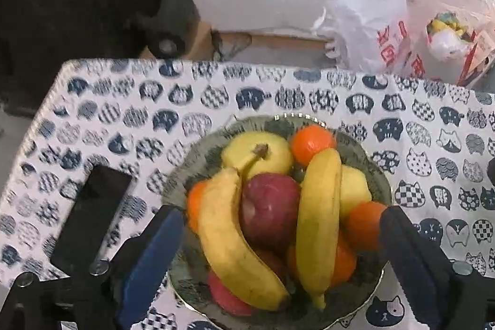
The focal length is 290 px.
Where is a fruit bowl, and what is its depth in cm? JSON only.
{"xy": [305, 320], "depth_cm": 22.6}
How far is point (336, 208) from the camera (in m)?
0.224
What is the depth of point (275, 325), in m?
0.223
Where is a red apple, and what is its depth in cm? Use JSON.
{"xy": [269, 207], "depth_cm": 23.9}
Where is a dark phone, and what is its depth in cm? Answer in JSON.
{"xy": [92, 216], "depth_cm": 29.8}
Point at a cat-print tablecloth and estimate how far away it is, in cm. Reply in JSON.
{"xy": [423, 113], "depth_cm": 38.0}
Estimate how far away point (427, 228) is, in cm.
28.5
